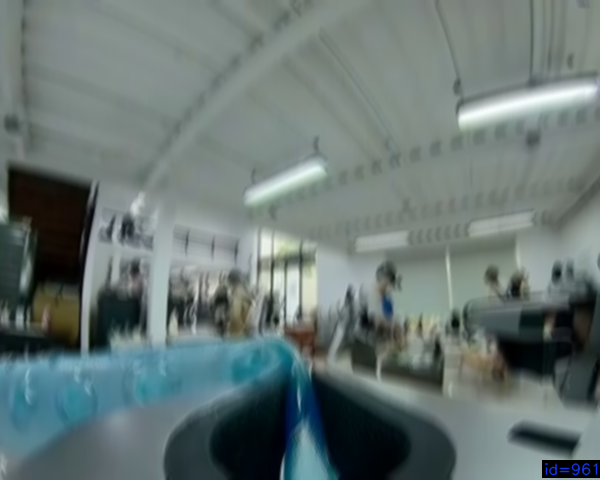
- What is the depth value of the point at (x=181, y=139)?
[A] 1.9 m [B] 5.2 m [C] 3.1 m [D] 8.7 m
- A
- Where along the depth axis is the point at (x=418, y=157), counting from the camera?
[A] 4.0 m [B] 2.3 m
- B
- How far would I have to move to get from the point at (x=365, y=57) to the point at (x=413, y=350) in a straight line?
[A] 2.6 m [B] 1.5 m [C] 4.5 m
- A
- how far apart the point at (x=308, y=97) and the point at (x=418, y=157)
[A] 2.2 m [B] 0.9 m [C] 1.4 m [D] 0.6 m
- C
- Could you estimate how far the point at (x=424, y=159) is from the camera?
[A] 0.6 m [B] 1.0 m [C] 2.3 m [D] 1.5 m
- C
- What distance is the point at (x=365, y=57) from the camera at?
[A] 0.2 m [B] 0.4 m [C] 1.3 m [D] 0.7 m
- C
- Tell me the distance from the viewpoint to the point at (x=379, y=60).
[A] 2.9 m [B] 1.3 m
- B
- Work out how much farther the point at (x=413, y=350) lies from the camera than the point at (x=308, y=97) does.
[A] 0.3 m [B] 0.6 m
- A
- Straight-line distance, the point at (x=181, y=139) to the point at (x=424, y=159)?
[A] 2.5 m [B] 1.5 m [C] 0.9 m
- A
